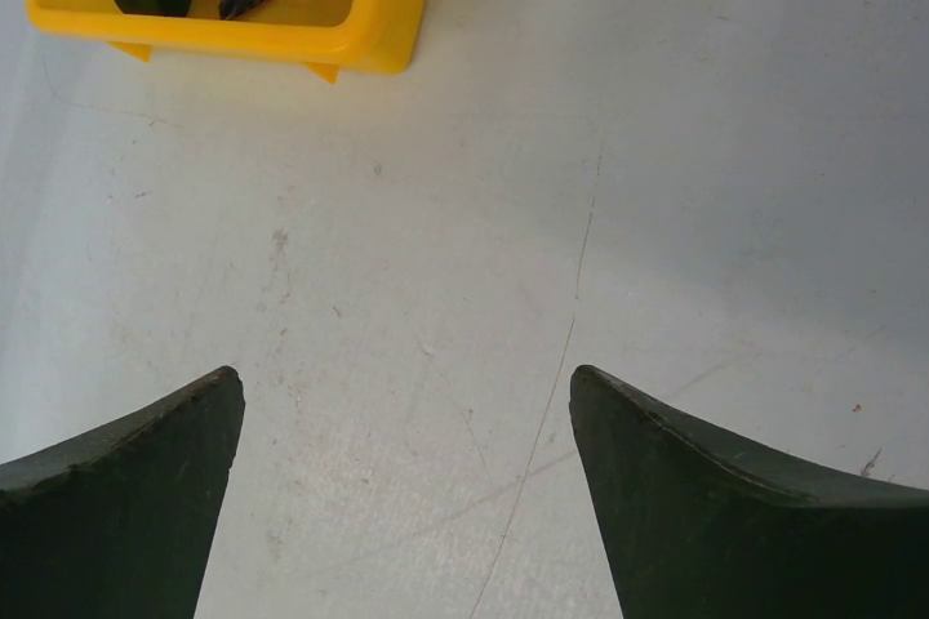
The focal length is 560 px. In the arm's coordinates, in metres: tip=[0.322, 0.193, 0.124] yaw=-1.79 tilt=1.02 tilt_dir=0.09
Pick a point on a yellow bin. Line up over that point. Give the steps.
Yellow bin: pixel (334, 35)
Going straight down, the gripper lands at: (522, 363)
Gap right in the picture ~ -0.057 m
Gap up in the picture ~ 0.138 m
Picture right, in the arm's axes = (cos(yaw), sin(yaw)) = (cos(-1.79), sin(-1.79)) = (-0.217, -0.976)
Picture up, in the arm's axes = (-sin(yaw), cos(yaw)) = (0.976, -0.217)
Move = gap right * picture right + gap up * picture up = -0.057 * (-0.217, -0.976) + 0.138 * (0.976, -0.217) = (0.147, 0.026) m
Target = tip + move = (0.322, 0.193) + (0.147, 0.026) = (0.469, 0.219) m
Length of the move = sqrt(0.147**2 + 0.026**2) = 0.149 m
Lined up before the move (within 0.02 m)? 0.149 >= 0.02, so no
